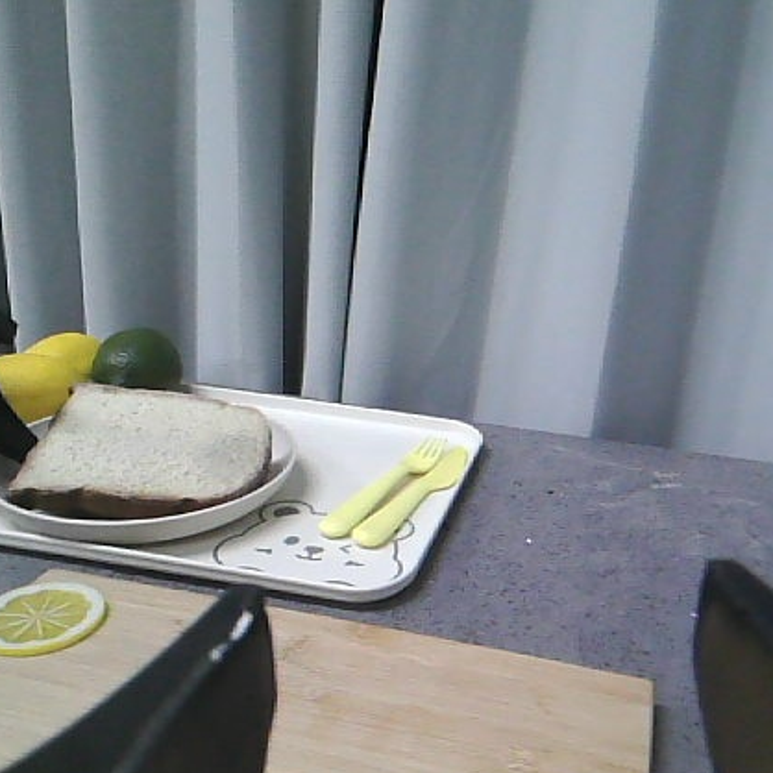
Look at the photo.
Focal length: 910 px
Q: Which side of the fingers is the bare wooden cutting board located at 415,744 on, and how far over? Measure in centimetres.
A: Left by 2.9 cm.
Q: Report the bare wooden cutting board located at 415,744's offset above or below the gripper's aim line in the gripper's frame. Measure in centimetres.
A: Down by 20.7 cm.
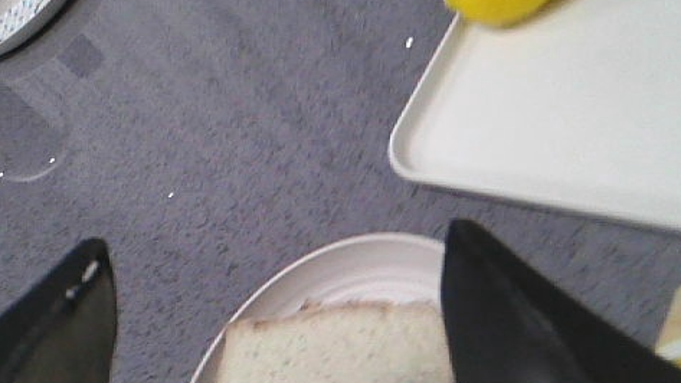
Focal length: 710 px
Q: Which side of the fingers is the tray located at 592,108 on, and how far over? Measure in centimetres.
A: Right by 17.2 cm.
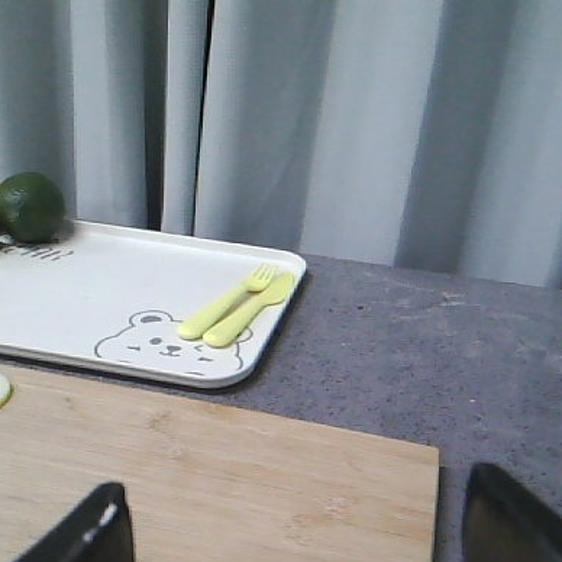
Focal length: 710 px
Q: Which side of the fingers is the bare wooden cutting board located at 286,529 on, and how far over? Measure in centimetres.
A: Left by 0.6 cm.
